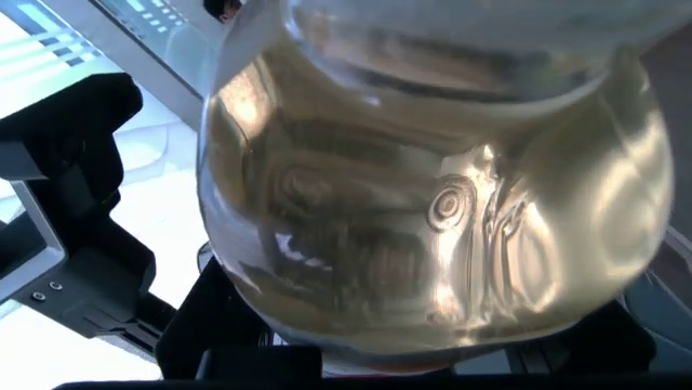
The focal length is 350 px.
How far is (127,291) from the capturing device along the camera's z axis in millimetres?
270

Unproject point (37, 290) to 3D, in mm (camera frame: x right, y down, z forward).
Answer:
(-218, 70, 243)

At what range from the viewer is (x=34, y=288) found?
0.240 m

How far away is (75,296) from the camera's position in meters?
0.253

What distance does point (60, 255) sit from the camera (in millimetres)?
227

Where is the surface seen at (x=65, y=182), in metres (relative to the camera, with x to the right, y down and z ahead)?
(-0.165, -0.005, 0.204)

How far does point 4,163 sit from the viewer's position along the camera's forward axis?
174 mm

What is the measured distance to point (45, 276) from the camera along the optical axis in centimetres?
23.6

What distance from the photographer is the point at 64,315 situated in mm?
262

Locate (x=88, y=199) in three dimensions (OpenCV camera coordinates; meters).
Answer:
(-0.163, 0.005, 0.219)

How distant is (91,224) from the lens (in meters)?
0.236

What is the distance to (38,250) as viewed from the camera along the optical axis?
0.755 ft
